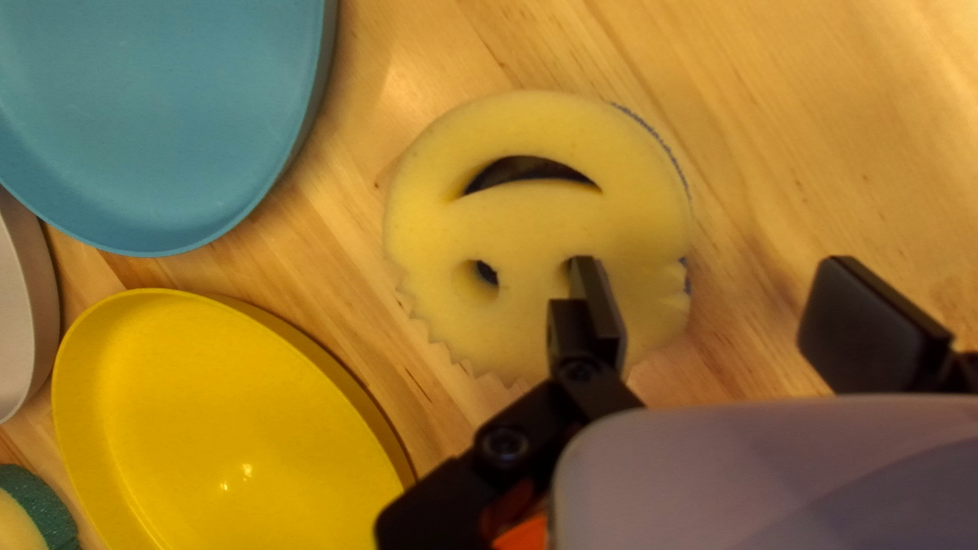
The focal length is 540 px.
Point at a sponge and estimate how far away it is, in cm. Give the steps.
Location: (484, 245)
Endpoints: (392, 259), (688, 208)
Apparent span = √((688 − 392)² + (259 − 208)²) = 300 px
True span ≈ 9.9 cm
Distance = focal length × true span ÷ apparent span = 540 × 9.9 ÷ 300 = 17.8 cm
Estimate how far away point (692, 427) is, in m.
0.07
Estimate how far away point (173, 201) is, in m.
0.27
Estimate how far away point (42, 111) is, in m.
0.28
